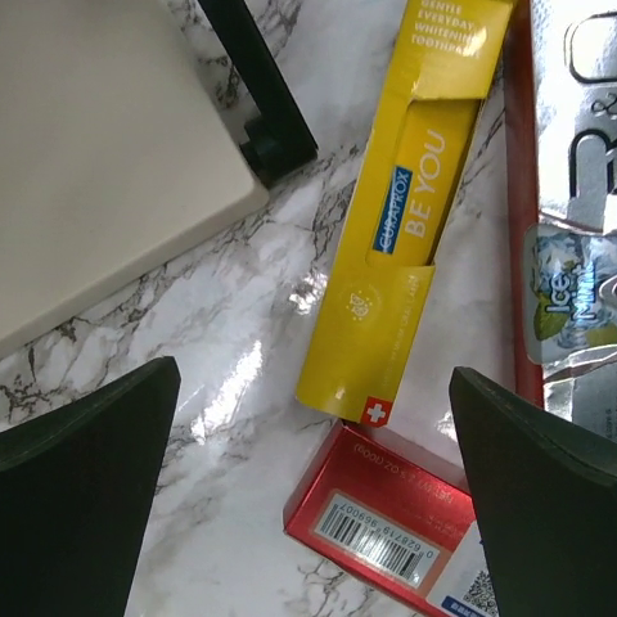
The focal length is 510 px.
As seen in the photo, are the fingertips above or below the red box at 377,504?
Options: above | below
above

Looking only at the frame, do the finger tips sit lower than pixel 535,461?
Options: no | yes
no

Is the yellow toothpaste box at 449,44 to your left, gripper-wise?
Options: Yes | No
No

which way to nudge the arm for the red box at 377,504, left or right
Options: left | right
right

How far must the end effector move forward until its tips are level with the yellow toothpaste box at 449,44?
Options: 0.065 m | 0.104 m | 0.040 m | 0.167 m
0.104 m

